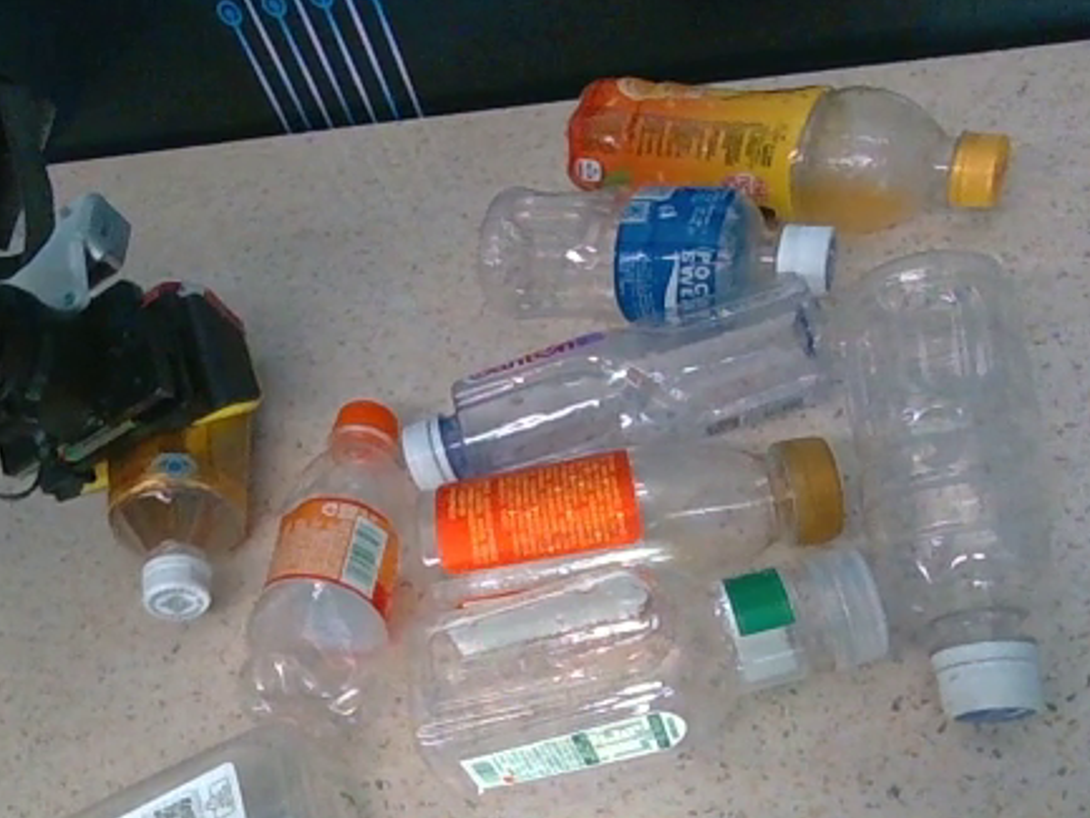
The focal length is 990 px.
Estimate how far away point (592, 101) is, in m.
0.498
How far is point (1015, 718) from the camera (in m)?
0.323
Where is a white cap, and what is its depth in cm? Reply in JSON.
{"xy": [174, 587], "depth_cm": 44.2}
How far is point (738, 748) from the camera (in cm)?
35.2
